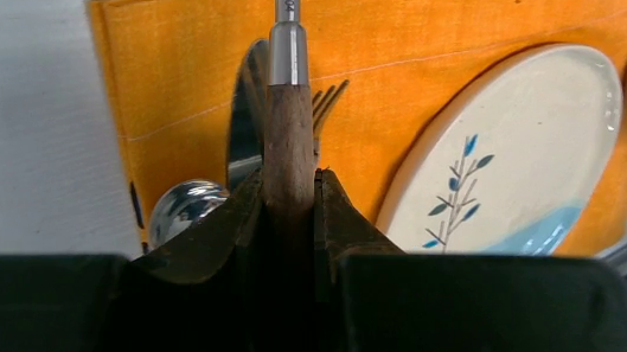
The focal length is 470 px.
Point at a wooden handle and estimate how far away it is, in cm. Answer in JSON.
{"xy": [288, 146], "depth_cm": 10.7}
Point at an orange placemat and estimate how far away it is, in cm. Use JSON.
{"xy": [411, 26], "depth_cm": 19.6}
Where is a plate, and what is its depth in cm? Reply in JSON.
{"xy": [499, 176], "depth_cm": 28.1}
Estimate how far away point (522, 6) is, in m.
0.22
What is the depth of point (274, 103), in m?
0.11
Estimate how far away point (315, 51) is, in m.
0.18
